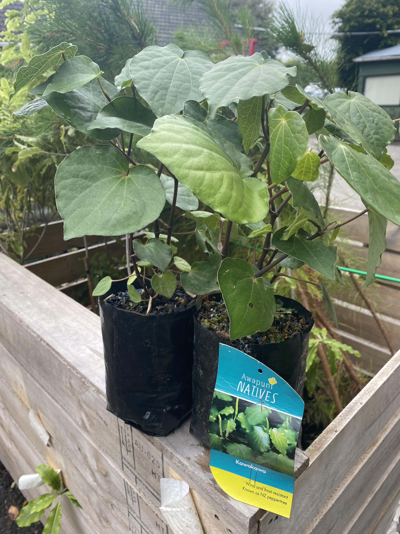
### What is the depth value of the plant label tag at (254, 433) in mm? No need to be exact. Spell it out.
three hundred forty-four millimetres

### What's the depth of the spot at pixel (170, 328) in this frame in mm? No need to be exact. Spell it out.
three hundred eighty-five millimetres

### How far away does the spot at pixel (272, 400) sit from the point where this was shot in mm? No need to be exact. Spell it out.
three hundred thirty-eight millimetres

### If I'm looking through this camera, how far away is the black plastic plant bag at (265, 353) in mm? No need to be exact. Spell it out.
three hundred forty-seven millimetres

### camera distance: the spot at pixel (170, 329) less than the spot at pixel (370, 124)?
no

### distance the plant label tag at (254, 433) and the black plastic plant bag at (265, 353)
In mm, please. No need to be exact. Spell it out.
fifty-eight millimetres

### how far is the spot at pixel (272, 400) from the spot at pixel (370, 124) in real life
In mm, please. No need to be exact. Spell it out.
two hundred four millimetres

